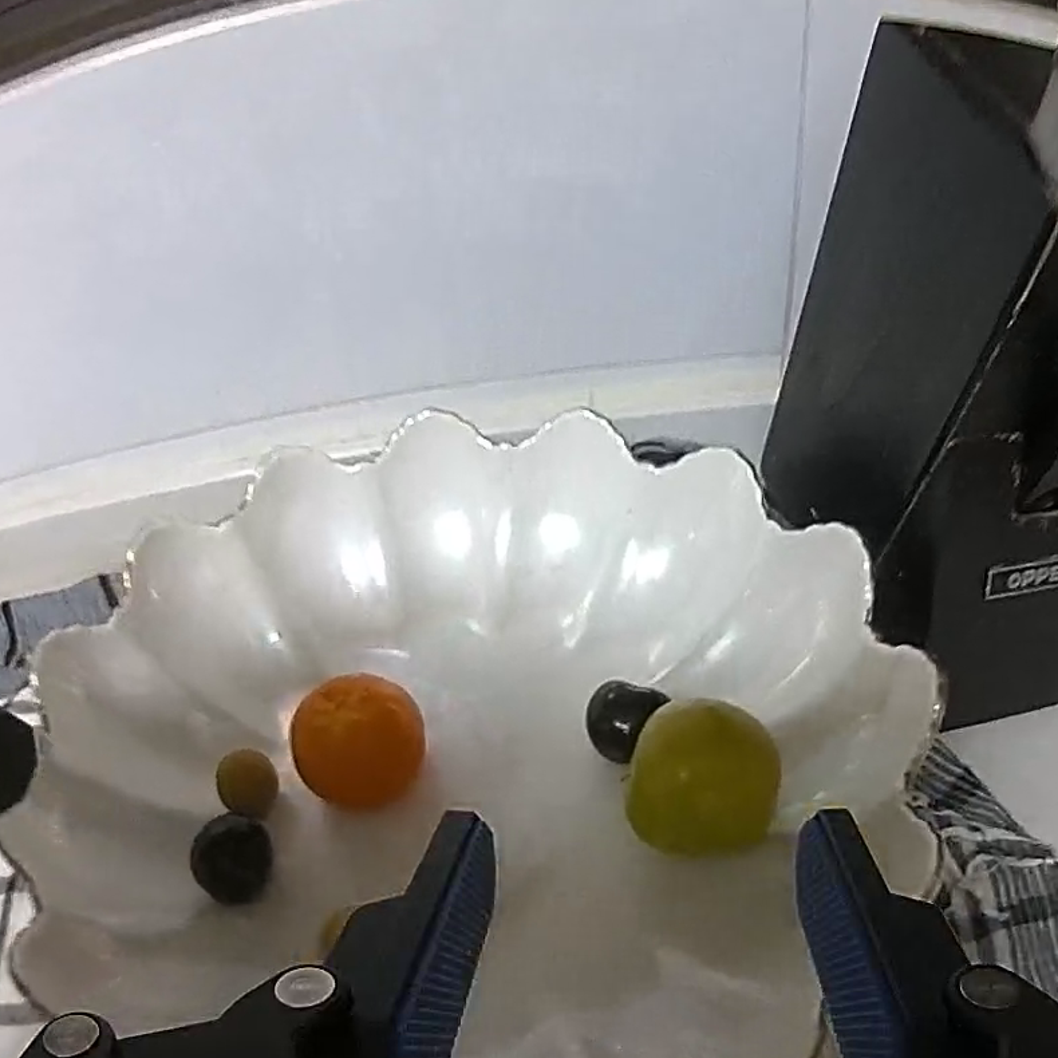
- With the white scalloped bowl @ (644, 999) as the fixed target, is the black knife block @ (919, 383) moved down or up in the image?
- Down
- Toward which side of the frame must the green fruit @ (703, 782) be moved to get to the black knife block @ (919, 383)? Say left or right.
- Right
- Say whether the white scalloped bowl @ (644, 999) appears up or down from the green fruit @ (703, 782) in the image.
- Down
